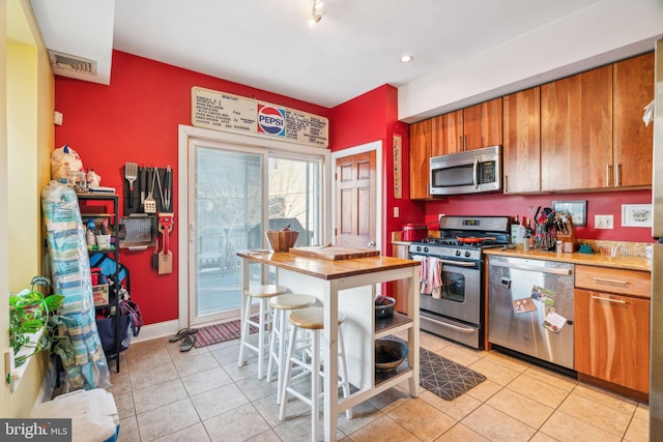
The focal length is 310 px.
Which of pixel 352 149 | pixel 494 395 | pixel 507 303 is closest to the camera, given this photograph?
pixel 494 395

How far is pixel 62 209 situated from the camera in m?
2.06

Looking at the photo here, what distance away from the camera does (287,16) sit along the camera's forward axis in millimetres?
2365

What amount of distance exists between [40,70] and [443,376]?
3.54 m

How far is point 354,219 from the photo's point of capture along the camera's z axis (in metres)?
3.98

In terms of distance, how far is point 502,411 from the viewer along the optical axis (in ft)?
6.28

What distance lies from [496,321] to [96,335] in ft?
10.2

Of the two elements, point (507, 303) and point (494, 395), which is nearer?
point (494, 395)

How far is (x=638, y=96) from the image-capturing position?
85.8 inches

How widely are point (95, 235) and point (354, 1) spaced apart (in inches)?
102

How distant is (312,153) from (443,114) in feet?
5.60

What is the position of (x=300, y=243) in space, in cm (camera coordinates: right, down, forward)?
(-43, 32, 433)

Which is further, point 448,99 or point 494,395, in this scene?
point 448,99

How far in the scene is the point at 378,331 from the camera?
6.09 feet

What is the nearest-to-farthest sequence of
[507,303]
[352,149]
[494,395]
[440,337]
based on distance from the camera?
[494,395], [507,303], [440,337], [352,149]

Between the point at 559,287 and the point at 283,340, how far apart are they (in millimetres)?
2064

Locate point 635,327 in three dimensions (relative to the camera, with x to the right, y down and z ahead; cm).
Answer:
(195, 68, 197)

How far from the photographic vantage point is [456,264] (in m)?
2.89

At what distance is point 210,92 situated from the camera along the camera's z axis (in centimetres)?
334

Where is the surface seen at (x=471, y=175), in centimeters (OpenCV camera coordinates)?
(146, -47, 318)

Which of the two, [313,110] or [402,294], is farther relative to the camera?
[313,110]

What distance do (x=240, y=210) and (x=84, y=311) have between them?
185 cm

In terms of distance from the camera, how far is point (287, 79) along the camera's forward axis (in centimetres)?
345
